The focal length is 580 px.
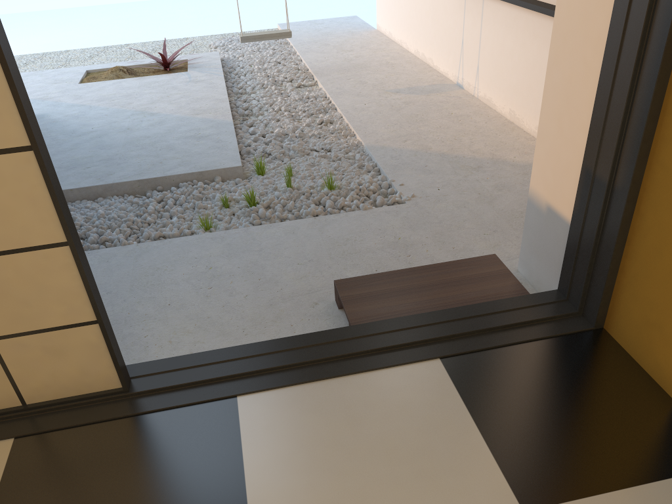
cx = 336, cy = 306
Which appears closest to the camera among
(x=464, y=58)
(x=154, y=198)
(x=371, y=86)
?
(x=154, y=198)

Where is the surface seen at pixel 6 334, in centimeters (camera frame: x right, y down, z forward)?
(-93, 8, 164)

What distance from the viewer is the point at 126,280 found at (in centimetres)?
266

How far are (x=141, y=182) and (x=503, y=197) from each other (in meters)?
2.11

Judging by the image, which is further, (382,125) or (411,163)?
(382,125)

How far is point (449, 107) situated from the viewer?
173 inches

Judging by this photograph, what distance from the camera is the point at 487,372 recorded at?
1827mm

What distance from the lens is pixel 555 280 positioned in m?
2.23

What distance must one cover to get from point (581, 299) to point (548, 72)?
2.64 feet

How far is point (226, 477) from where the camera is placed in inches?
61.3

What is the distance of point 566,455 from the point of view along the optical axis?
1.55m

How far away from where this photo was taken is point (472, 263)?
2409 mm

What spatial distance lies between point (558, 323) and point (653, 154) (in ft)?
2.06

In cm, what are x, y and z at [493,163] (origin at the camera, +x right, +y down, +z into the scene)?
(95, -86, 349)

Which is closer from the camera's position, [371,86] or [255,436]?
[255,436]

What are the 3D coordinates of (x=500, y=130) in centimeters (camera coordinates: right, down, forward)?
(112, -119, 394)

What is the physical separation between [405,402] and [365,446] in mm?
207

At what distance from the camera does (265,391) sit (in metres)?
1.82

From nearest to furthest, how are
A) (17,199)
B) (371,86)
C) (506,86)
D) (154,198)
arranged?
(17,199) < (154,198) < (506,86) < (371,86)

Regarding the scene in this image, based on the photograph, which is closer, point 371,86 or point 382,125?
point 382,125

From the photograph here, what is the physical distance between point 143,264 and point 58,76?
160 inches

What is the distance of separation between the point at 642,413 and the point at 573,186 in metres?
0.81

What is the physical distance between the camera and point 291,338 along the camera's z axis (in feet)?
6.61
